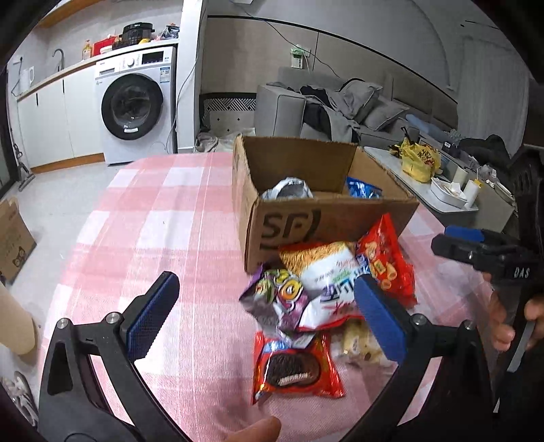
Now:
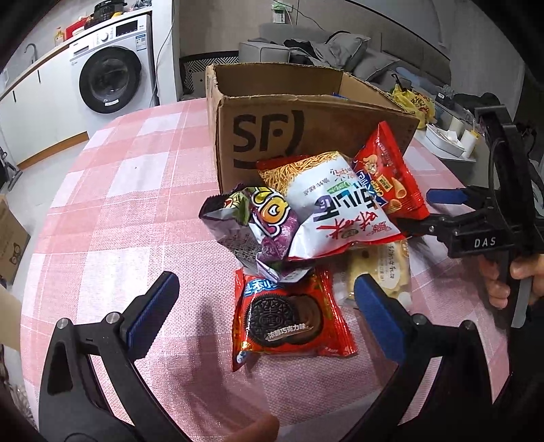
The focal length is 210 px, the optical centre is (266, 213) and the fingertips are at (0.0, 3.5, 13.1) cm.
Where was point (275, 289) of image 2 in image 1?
[288, 349]
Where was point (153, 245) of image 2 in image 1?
[184, 302]
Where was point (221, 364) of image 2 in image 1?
[242, 399]
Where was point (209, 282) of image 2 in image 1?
[233, 337]
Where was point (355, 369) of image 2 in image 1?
[343, 406]
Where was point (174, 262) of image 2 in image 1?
[203, 319]
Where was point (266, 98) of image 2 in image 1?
[293, 202]
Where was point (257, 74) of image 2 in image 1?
[281, 148]
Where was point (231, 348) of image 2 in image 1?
[251, 388]
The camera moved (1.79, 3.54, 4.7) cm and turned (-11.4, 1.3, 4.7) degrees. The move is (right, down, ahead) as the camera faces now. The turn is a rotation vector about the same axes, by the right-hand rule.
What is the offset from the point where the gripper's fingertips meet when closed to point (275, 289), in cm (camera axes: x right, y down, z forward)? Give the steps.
Same point in image 1: (288, 349)
Lens distortion: too large to triangulate
Depth: about 13.0 cm
Right of the camera: about 0.6 cm
Down from the camera: about 4.9 cm
From the fingertips = (right, down, depth) - fingertips = (0.6, 4.9, 13.0) - (0.0, 3.5, 13.1) = (0.6, 1.4, -0.1) cm
Between the fingers? maybe
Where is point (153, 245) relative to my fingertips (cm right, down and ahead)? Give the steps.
Same point in image 1: (184, 302)
Lens distortion: too large to triangulate
Depth: about 18.4 cm
Right of the camera: about -11.1 cm
Down from the camera: about 3.1 cm
From the fingertips = (right, down, depth) - fingertips = (-11.1, 3.1, 18.4) - (0.0, 3.5, 13.1) = (-11.1, -0.4, 5.3) cm
Between the fingers? no
